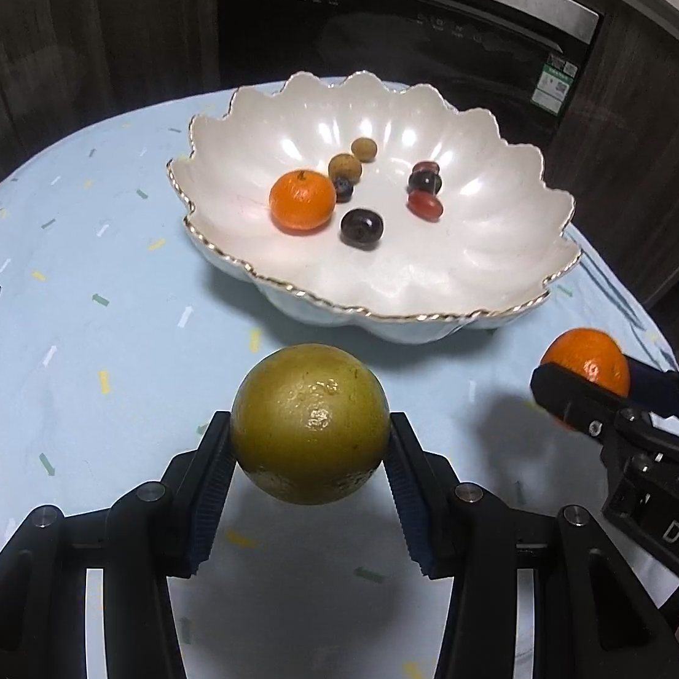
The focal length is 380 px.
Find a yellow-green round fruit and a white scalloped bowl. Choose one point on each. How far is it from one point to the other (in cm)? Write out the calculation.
Yellow-green round fruit: pixel (308, 413), depth ≈ 9.0 cm
White scalloped bowl: pixel (482, 266), depth ≈ 25.4 cm
Difference in the image plane ≈ 14.4 cm
Depth difference = 25.4 − 9.0 = 16.4 cm
Straight-line distance = √(difference in the image plane² + depth difference²) = √(14.4² + 16.4²) = 21.8 cm
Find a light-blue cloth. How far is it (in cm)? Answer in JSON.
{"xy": [99, 354], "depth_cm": 21.1}
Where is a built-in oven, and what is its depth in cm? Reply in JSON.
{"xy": [325, 5], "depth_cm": 42.4}
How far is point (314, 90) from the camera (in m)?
0.30
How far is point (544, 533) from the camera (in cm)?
6.3
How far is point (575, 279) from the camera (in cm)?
26.9
